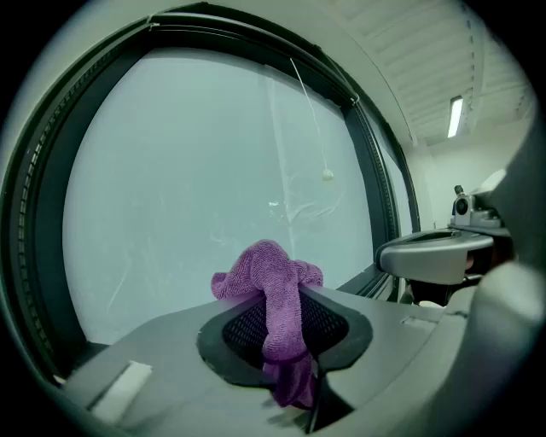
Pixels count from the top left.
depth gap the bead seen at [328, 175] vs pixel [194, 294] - 171 mm
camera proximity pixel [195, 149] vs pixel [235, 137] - pixel [195, 149]
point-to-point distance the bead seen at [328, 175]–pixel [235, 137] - 244 mm
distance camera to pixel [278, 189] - 234 mm
